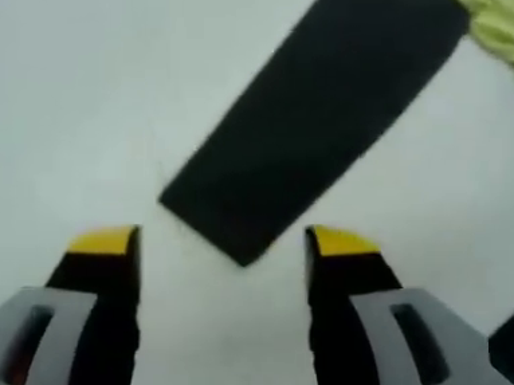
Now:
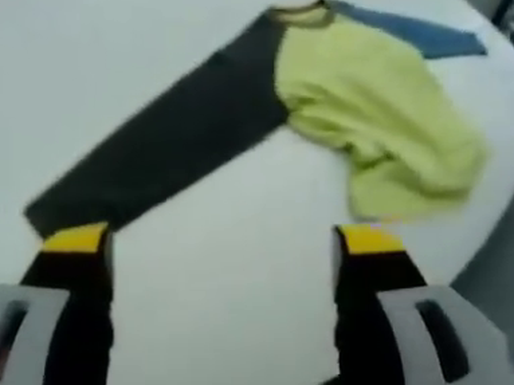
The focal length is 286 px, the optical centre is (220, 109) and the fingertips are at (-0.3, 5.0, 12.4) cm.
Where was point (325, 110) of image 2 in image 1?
[495, 18]
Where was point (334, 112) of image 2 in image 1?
[502, 20]
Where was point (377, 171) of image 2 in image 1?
out of view
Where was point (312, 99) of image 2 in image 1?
[483, 3]
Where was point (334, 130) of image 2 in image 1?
[510, 42]
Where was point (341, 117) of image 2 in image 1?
[509, 27]
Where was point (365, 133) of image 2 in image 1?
out of view
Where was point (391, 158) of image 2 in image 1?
out of view
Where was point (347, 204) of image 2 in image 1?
out of view
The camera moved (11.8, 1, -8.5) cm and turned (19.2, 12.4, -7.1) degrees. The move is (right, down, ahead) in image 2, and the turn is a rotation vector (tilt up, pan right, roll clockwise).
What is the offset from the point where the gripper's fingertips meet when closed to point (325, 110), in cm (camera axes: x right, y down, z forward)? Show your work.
In image 1: (495, 18)
Lens distortion: too large to triangulate
Estimated depth ~ 33.1 cm
Right of the camera ~ 12.7 cm
Down from the camera ~ 0.1 cm
Offset = (right, down, depth) - fingertips = (12.7, 0.1, 33.1) - (-0.3, 5.0, 12.4) = (13.0, -4.9, 20.7) cm
If I closed now, would that point be between the fingertips? no
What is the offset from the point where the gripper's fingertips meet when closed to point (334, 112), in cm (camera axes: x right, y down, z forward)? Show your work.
In image 1: (502, 20)
Lens distortion: too large to triangulate
Estimated depth ~ 33.0 cm
Right of the camera ~ 14.0 cm
Down from the camera ~ 0.3 cm
Offset = (right, down, depth) - fingertips = (14.0, 0.3, 33.0) - (-0.3, 5.0, 12.4) = (14.3, -4.7, 20.6) cm
If I closed now, would that point be between the fingertips? no
